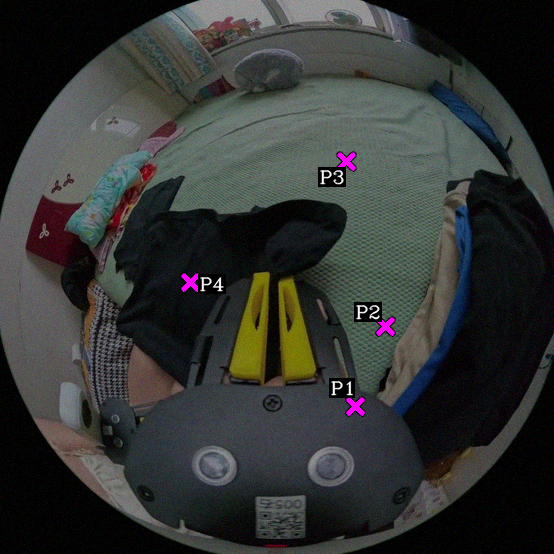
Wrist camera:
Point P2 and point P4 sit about thirty-four centimetres from each other.
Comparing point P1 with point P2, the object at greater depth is point P2.
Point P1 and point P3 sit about thirty-seven centimetres from each other.
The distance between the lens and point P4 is twenty-nine centimetres.
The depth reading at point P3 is twenty-six centimetres.
